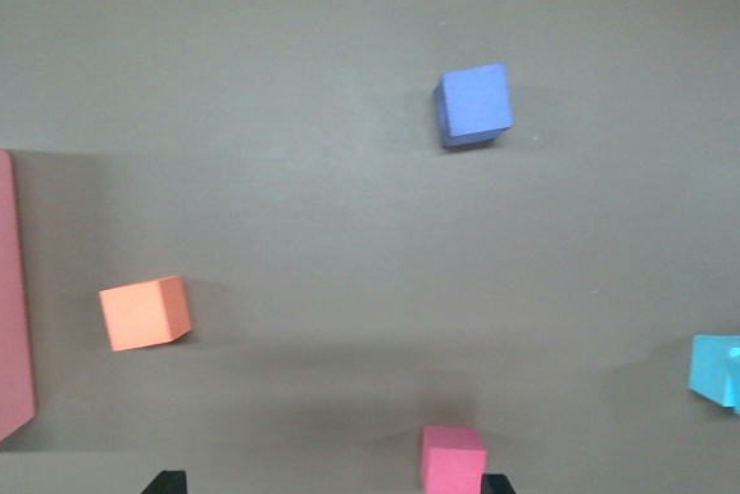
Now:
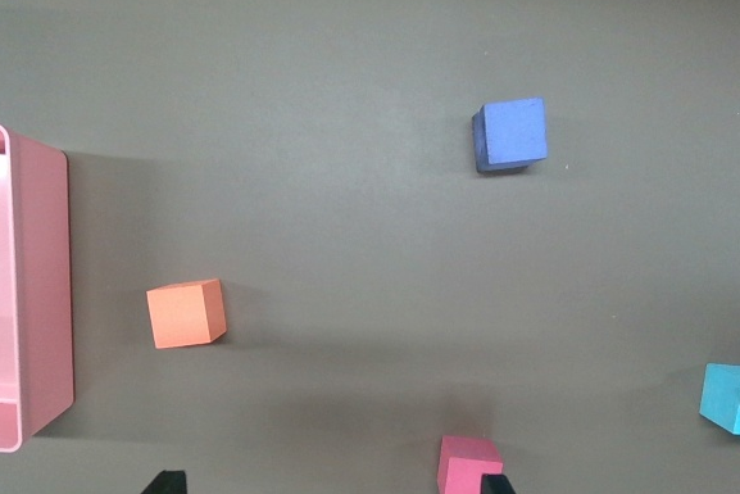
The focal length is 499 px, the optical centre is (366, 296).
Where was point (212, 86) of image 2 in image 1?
[159, 73]
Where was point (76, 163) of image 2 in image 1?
[22, 162]
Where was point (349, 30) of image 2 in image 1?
[299, 6]
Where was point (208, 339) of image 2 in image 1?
[169, 338]
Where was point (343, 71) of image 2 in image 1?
[295, 49]
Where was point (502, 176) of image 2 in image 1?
[468, 151]
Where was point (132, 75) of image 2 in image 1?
[74, 65]
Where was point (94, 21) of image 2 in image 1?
[29, 9]
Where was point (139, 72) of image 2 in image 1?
[81, 62]
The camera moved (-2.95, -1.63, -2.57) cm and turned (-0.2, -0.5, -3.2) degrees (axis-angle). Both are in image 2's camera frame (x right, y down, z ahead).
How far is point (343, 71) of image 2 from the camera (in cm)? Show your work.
Same point in image 1: (295, 49)
Lens distortion: small
Corrected for the turn = (295, 49) rotated by (0.2, 0.5, 3.2) degrees = (313, 44)
Shift in x = 313 - 343 = -30 px
Pixels from centre = 313 - 366 = -53 px
Depth = (focal length * move right - pixels from centre * move ahead) / shift = (499 * (-2.95) - (-53) * (-2.57)) / (-30) = (-1472.05 - 136.21) / (-30) = -1608.26 / (-30) = 53.6 cm
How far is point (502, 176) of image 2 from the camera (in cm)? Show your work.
Same point in image 1: (468, 151)
Lens distortion: small
Corrected for the turn = (468, 151) rotated by (0.2, 0.5, 3.2) degrees = (481, 155)
Shift in x = 481 - 502 = -21 px
Pixels from centre = 481 - 366 = 115 px
Depth = (focal length * move right - pixels from centre * move ahead) / shift = (499 * (-2.95) - 115 * (-2.57)) / (-21) = (-1472.05 - (-295.55)) / (-21) = -1176.5 / (-21) = 56.0 cm
